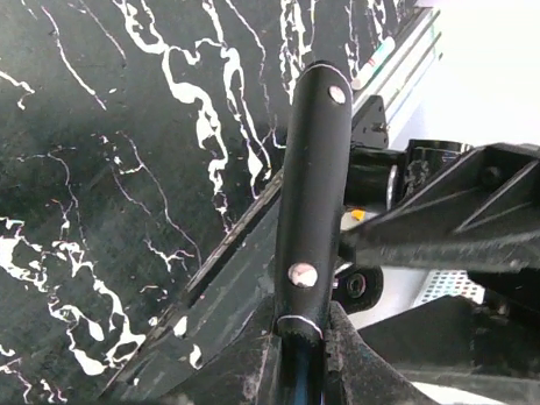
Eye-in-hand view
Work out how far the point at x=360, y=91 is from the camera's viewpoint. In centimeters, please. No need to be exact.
51 centimeters.
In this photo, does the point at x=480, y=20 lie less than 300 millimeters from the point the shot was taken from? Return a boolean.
False
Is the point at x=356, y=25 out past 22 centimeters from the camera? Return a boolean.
True
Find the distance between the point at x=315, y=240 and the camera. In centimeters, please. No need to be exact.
13 centimeters.
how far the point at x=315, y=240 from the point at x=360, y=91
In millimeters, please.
409 millimeters.
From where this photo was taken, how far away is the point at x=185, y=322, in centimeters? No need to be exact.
35 centimeters.
